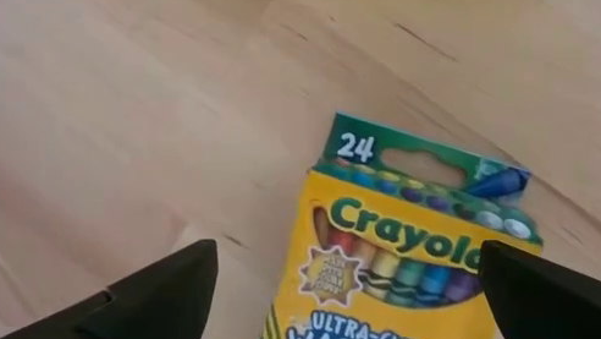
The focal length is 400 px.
Input: How much does the wrist need to advance for the fingertips to be even with the green-yellow crayon box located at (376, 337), in m?
Output: 0.011 meters
Input: Relative to the gripper, how far over to the left or right is the green-yellow crayon box, in m?
Output: 0.010 meters to the right
